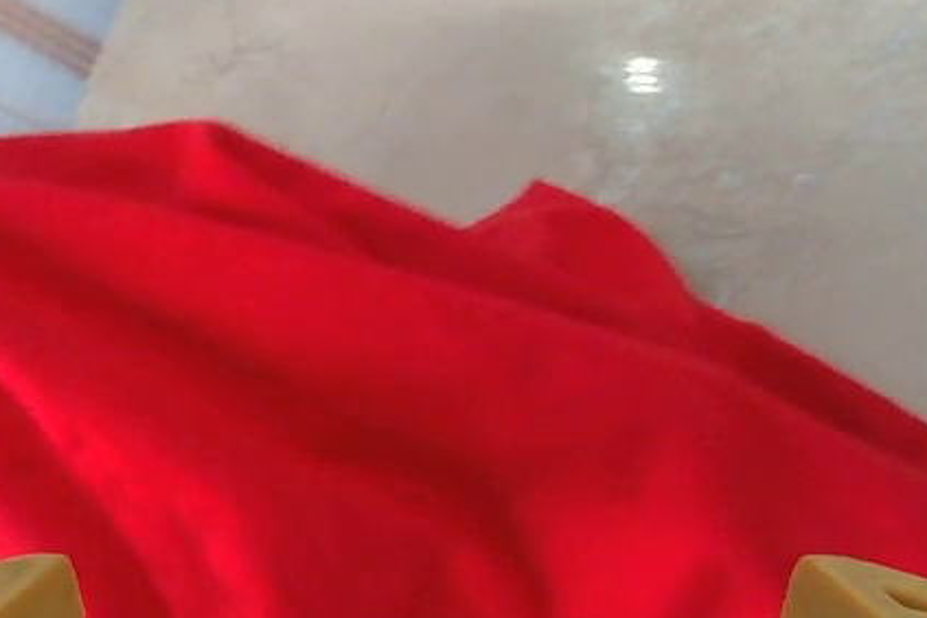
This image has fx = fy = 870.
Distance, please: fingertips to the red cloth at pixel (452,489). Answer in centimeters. About 9.0 centimeters
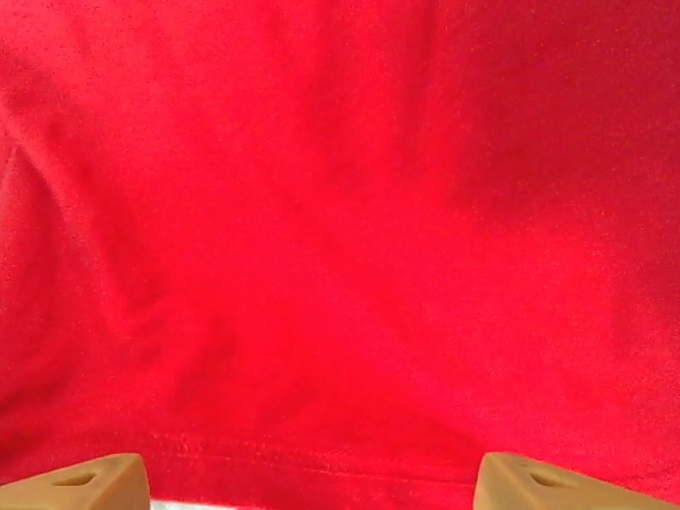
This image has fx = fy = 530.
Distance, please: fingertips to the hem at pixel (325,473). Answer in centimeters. About 11.0 centimeters
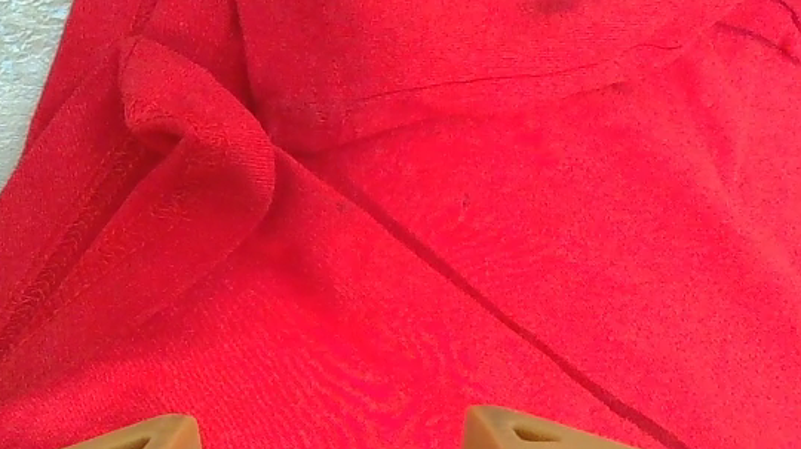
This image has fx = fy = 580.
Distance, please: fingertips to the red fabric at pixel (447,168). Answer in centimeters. About 9.2 centimeters
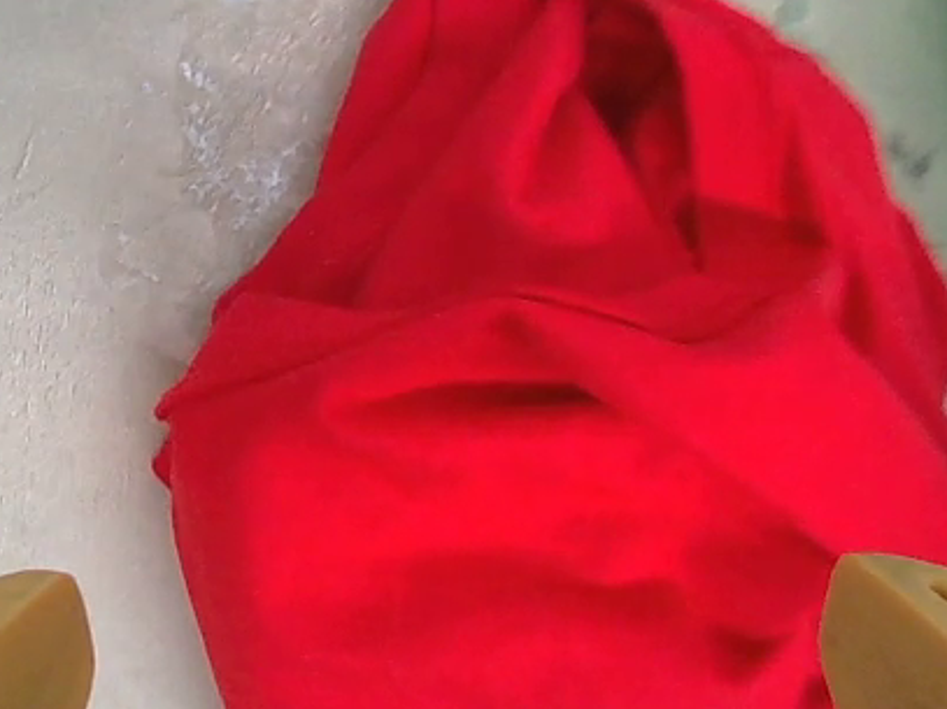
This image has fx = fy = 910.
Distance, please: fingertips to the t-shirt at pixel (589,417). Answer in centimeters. About 9.2 centimeters
